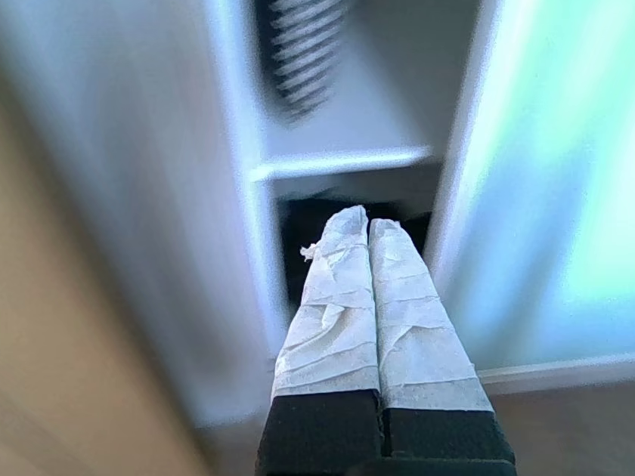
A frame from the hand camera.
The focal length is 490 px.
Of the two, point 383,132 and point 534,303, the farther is point 534,303.
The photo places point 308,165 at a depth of 60 cm.
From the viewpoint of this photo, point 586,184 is 56 cm away.
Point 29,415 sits 47 cm from the camera.
